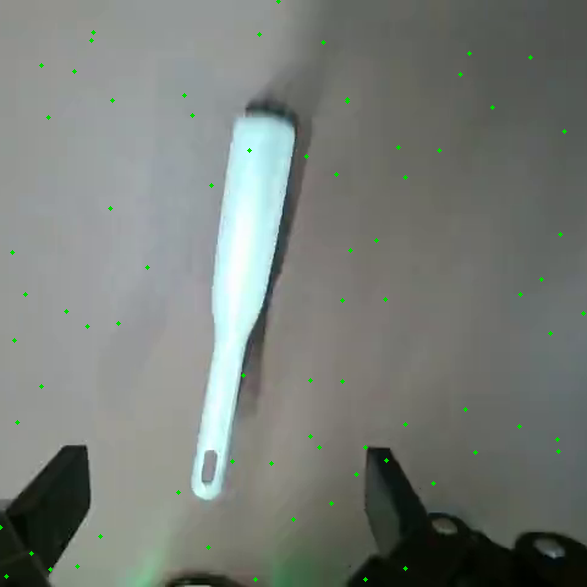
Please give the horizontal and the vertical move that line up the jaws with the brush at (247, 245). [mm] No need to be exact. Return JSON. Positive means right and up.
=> {"right_mm": 0, "up_mm": 66}
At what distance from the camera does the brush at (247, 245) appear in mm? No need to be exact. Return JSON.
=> {"answer_mm": 318}
